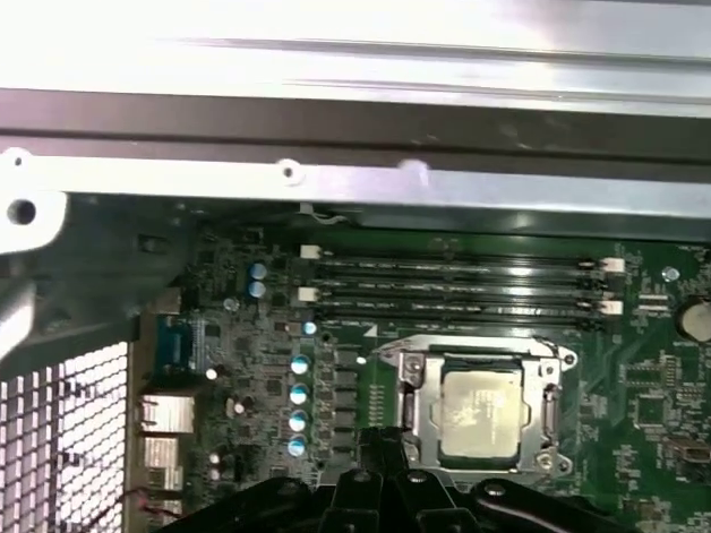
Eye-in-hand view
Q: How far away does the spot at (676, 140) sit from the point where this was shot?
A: about 0.082 metres
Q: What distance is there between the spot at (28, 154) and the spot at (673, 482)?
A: about 0.307 metres
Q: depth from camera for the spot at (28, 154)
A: about 0.083 metres
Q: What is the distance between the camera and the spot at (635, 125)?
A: about 0.082 metres
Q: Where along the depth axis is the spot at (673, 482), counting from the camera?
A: about 0.235 metres
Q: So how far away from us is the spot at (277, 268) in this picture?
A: about 0.233 metres
